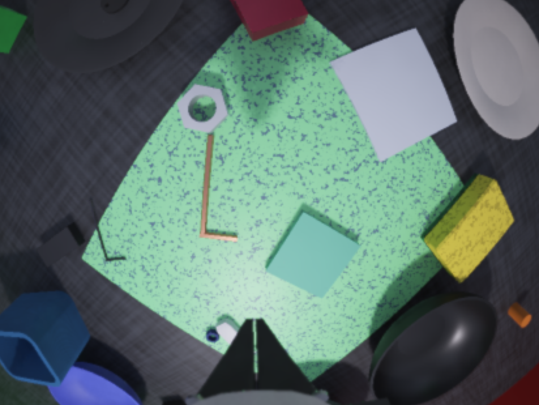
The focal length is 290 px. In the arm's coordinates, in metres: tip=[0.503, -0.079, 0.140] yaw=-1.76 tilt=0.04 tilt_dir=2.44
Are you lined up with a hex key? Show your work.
Hex key: at (206, 196)
Spot straight below the gripper: (254, 235)
Offset right in the picture ≈ -0.036 m
Offset up in the picture ≈ 0.035 m
Picture right, in the arm's axes = (cos(yaw), sin(yaw)) = (cos(-1.76), sin(-1.76)) = (-0.188, -0.982)
Picture up, in the arm's axes = (-sin(yaw), cos(yaw)) = (0.982, -0.188)
Move = offset right × picture right + offset up × picture up = -0.036 × (-0.188, -0.982) + 0.035 × (0.982, -0.188) = (0.041, 0.029) m
New position = tip + move = (0.503, -0.079) + (0.041, 0.029) = (0.544, -0.050) m
Distance to move = √(0.041² + 0.029²) = 0.050 m
Lined up (within 0.02 m)? 0.050 ≥ 0.02, so no
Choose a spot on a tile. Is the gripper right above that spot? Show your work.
Tile: at (312, 255)
Spot straight below the gripper: (254, 235)
Offset right in the picture ≈ 0.048 m
Offset up in the picture ≈ -0.016 m
Picture right, in the arm's axes = (cos(yaw), sin(yaw)) = (cos(-1.76), sin(-1.76)) = (-0.188, -0.982)
Picture up, in the arm's axes = (-sin(yaw), cos(yaw)) = (0.982, -0.188)
Move = offset right × picture right + offset up × picture up = 0.048 × (-0.188, -0.982) + (-0.016) × (0.982, -0.188) = (-0.025, -0.044) m
New position = tip + move = (0.503, -0.079) + (-0.025, -0.044) = (0.478, -0.123) m
Distance to move = √((-0.025)² + (-0.044)²) = 0.051 m
Lined up (within 0.02 m)? 0.051 ≥ 0.02, so no
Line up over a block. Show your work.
Block: at (60, 244)
Spot straight below the gripper: (254, 235)
Offset right in the picture ≈ -0.181 m
Offset up in the picture ≈ 0.001 m
Picture right, in the arm's axes = (cos(yaw), sin(yaw)) = (cos(-1.76), sin(-1.76)) = (-0.188, -0.982)
Picture up, in the arm's axes = (-sin(yaw), cos(yaw)) = (0.982, -0.188)
Move = offset right × picture right + offset up × picture up = -0.181 × (-0.188, -0.982) + 0.001 × (0.982, -0.188) = (0.035, 0.178) m
New position = tip + move = (0.503, -0.079) + (0.035, 0.178) = (0.538, 0.099) m
Distance to move = √(0.035² + 0.178²) = 0.181 m
Lined up before moving (within 0.02 m)? 0.181 ≥ 0.02, so no
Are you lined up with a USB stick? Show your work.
USB stick: at (227, 329)
Spot straight below the gripper: (254, 235)
Offset right in the picture ≈ -0.027 m
Offset up in the picture ≈ -0.092 m
Picture right, in the arm's axes = (cos(yaw), sin(yaw)) = (cos(-1.76), sin(-1.76)) = (-0.188, -0.982)
Picture up, in the arm's axes = (-sin(yaw), cos(yaw)) = (0.982, -0.188)
Move = offset right × picture right + offset up × picture up = -0.027 × (-0.188, -0.982) + (-0.092) × (0.982, -0.188) = (-0.085, 0.044) m
New position = tip + move = (0.503, -0.079) + (-0.085, 0.044) = (0.418, -0.035) m
Distance to move = √((-0.085)² + 0.044²) = 0.096 m
Lined up (within 0.02 m)? 0.096 ≥ 0.02, so no
